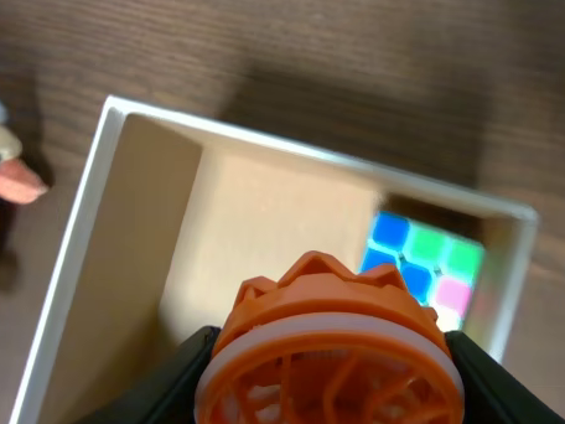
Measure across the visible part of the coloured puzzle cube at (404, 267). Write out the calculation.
Actual size: about 5.4 cm
Endpoints: (364, 254), (471, 289)
Apparent size = sqrt((471 - 364)^2 + (289 - 254)^2) = 113 px
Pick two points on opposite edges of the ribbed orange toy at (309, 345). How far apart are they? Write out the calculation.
Actual size: about 4.3 cm
Endpoints: (216, 345), (445, 345)
Apparent size = 445 - 216 = 229 px
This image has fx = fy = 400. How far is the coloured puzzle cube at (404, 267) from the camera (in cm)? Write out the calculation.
Distance from the camera = focal length * actual size / apparent size = 400 * 5.4 / 113 = 19.1 cm
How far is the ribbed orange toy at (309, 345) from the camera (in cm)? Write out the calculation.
Distance from the camera = focal length * actual size / apparent size = 400 * 4.3 / 229 = 7.5 cm
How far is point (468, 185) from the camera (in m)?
0.25
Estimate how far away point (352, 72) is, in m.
0.26
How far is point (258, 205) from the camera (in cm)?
26.5
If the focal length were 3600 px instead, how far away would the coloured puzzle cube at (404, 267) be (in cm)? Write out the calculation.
Distance from the camera = focal length * actual size / apparent size = 3600 * 5.4 / 113 = 172.0 cm
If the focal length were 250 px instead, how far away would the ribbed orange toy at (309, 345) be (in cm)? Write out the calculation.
Distance from the camera = focal length * actual size / apparent size = 250 * 4.3 / 229 = 4.7 cm
